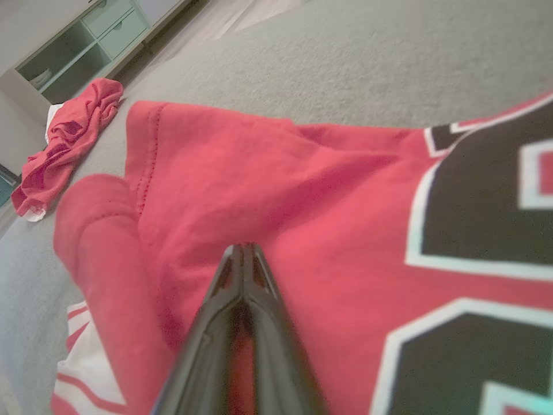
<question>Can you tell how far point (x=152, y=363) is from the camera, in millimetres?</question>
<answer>79 mm.</answer>
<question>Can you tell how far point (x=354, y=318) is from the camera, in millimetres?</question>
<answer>73 mm.</answer>
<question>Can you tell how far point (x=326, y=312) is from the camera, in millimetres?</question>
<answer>77 mm.</answer>
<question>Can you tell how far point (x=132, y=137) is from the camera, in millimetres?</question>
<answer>131 mm.</answer>
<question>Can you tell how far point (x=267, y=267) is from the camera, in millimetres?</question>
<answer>87 mm.</answer>
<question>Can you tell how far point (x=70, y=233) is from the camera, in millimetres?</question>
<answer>114 mm.</answer>
